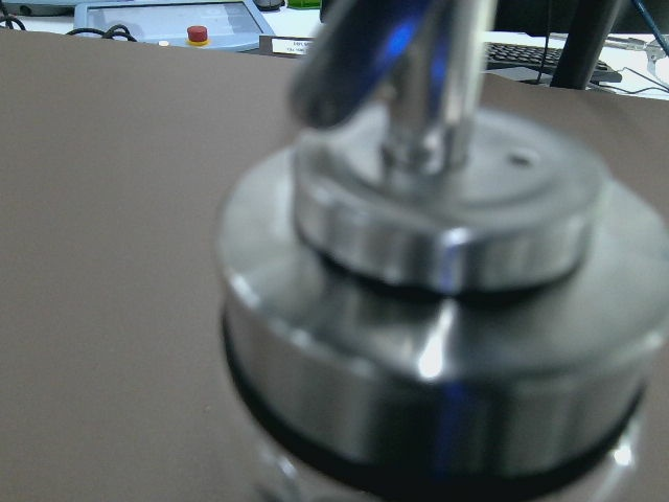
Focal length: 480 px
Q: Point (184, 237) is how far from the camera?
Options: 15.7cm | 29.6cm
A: 29.6cm
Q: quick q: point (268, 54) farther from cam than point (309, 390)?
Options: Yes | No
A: Yes
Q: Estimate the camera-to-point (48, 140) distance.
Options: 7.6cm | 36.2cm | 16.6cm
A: 36.2cm
